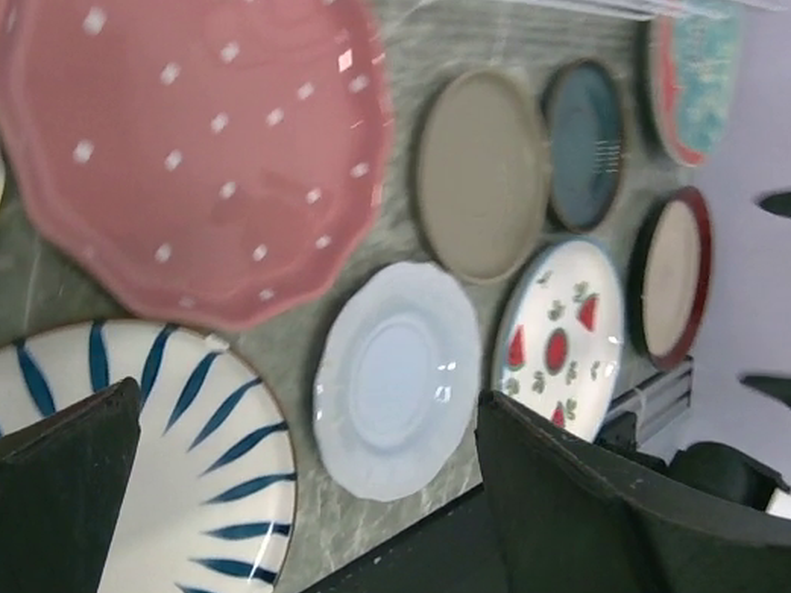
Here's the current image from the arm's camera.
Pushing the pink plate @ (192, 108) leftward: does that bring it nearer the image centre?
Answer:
no
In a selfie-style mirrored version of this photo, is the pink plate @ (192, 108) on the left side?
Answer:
no
